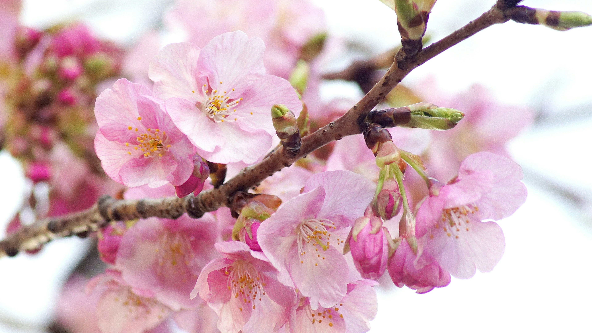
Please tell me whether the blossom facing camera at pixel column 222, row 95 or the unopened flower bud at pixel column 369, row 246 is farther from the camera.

The blossom facing camera, it's more distant.

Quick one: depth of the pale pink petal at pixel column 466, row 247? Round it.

Somewhere near 6 in.

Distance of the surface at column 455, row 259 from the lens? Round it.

It's roughly 5 in from the lens.

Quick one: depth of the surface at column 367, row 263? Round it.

About 5 in from the camera.

